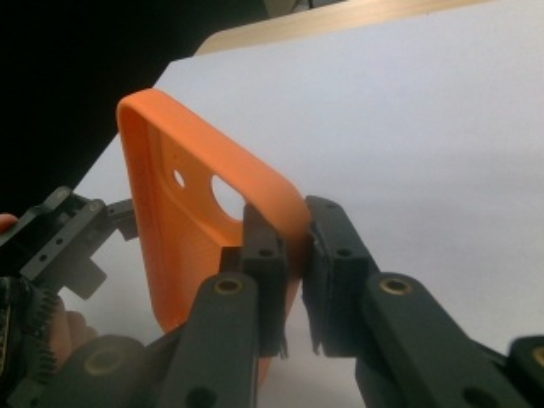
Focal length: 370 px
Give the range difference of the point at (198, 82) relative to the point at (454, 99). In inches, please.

around 8.4 inches

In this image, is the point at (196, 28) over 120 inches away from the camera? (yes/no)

no

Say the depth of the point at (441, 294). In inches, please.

around 8.4 inches

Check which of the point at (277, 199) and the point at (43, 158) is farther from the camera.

the point at (43, 158)

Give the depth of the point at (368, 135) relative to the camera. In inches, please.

around 12.0 inches

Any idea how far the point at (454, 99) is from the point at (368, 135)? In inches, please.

around 2.7 inches

